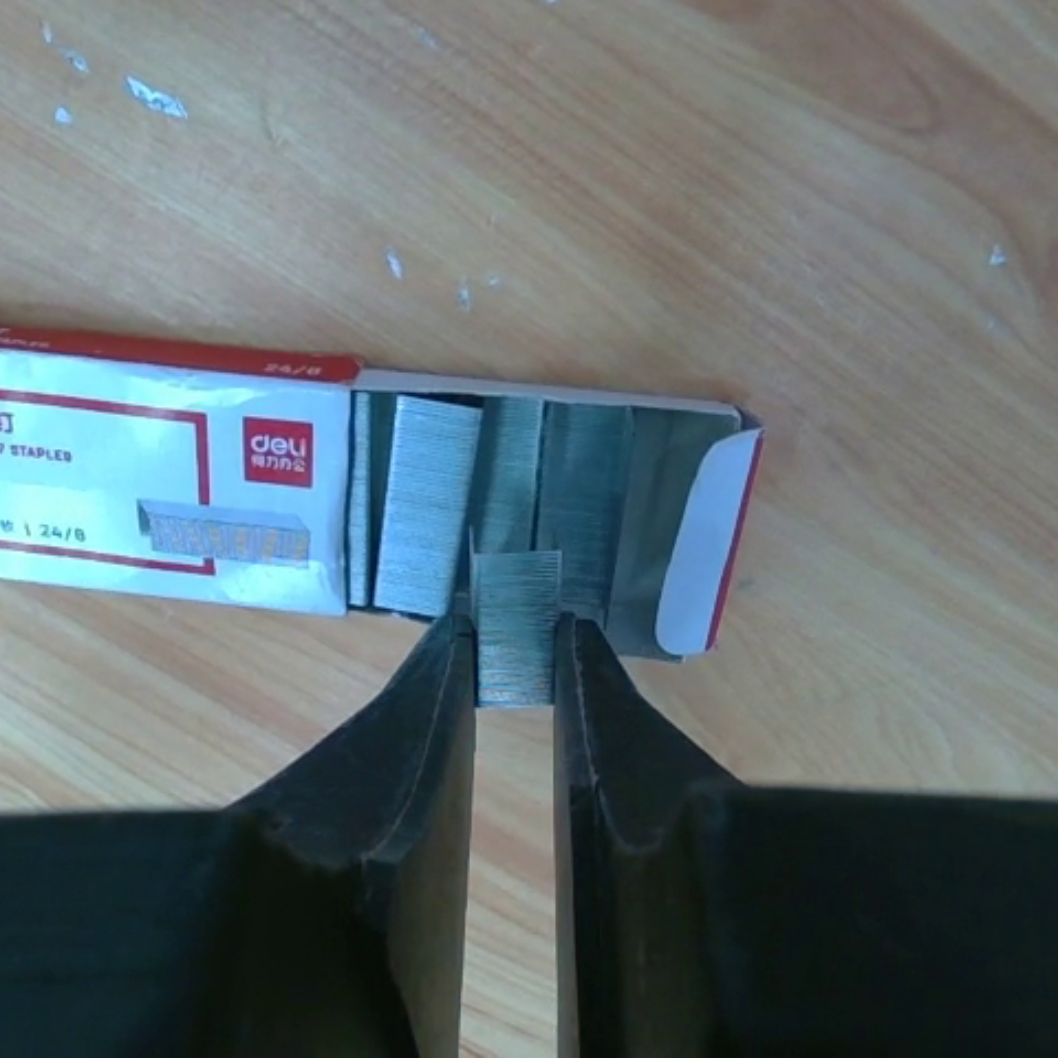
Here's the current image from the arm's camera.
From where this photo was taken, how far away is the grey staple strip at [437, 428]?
Roughly 135 millimeters.
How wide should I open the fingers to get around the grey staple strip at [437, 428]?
Roughly 12 millimeters.
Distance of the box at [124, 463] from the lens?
Roughly 137 millimeters.
